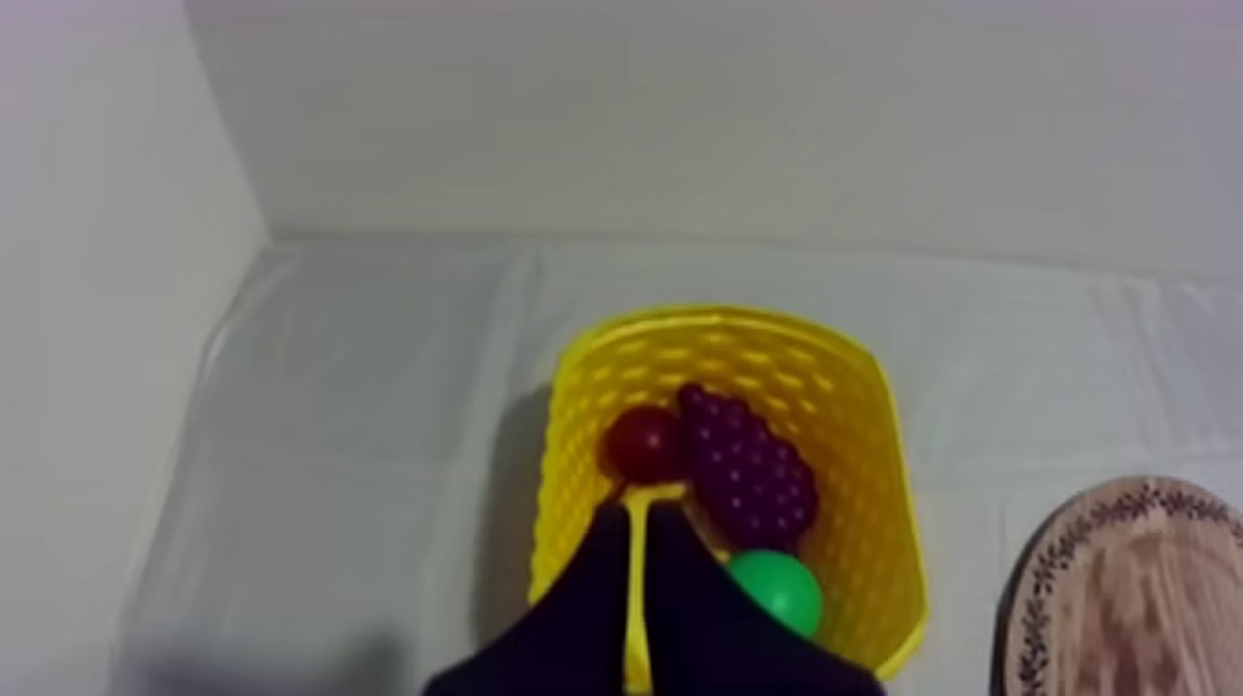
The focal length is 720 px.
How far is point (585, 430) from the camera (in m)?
0.443
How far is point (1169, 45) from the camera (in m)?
0.429
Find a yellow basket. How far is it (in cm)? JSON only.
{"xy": [861, 398], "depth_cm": 41.0}
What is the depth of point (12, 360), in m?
0.318
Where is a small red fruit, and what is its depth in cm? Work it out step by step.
Pixel: (642, 443)
Edge pixels: (600, 445), (679, 445)
Size in pixels = 679 - 600 = 79 px
Actual size ~ 5.2 cm
Distance = focal length * actual size / size in pixels = 720 * 5.2 / 79 = 47.4 cm
